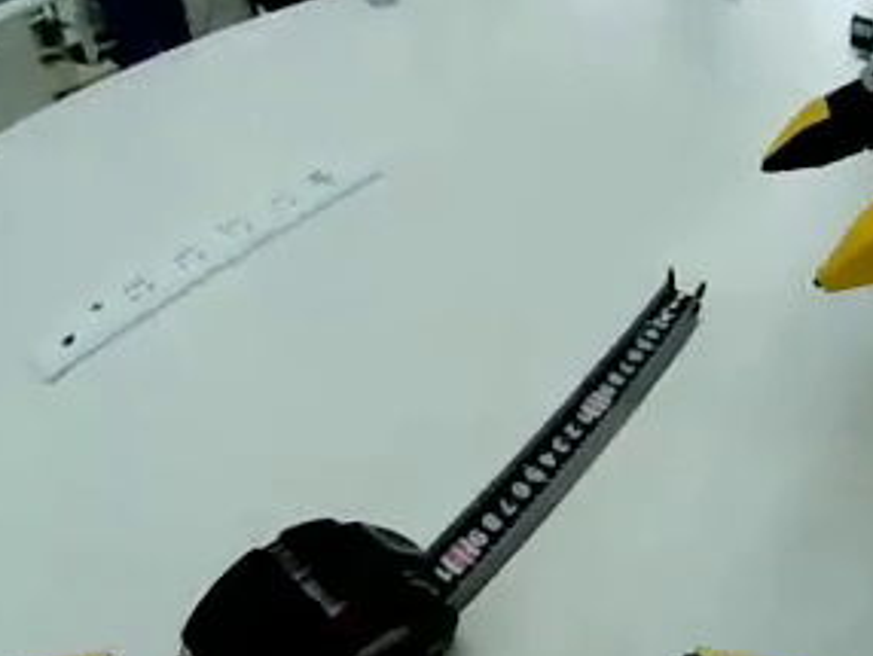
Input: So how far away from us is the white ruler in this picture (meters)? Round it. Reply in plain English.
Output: Roughly 0.41 metres.
